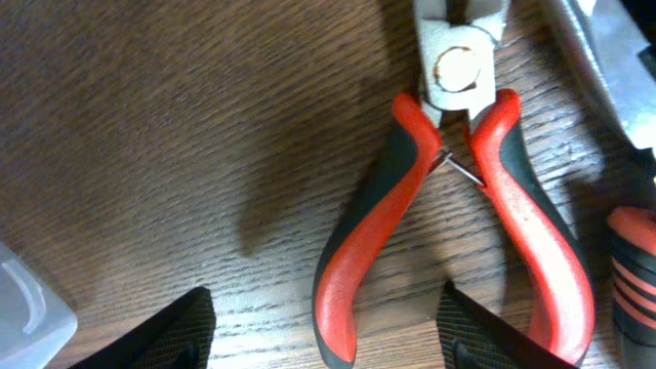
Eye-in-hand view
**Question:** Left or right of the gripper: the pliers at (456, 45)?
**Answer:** Right, judging by the image.

